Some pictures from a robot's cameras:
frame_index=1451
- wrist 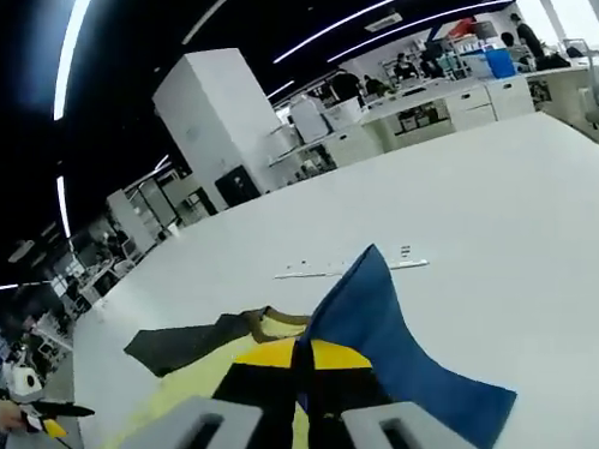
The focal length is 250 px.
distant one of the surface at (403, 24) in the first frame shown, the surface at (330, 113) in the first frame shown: surface at (403, 24) in the first frame shown
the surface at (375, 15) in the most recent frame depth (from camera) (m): 3.93
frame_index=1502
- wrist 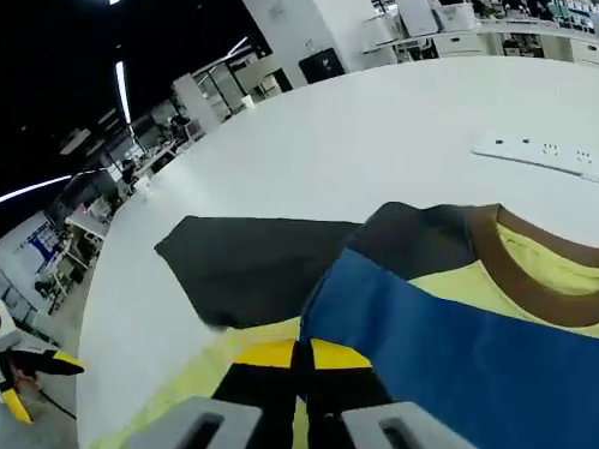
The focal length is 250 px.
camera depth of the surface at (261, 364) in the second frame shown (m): 0.08
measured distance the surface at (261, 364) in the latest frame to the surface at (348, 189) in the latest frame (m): 0.21
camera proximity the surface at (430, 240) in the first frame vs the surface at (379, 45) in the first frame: surface at (430, 240) in the first frame
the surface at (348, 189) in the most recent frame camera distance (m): 0.26
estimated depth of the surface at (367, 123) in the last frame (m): 0.38
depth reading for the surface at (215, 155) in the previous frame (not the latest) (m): 2.81
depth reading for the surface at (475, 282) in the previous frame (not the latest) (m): 0.24
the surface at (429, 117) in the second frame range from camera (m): 0.31
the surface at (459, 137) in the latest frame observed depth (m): 0.24
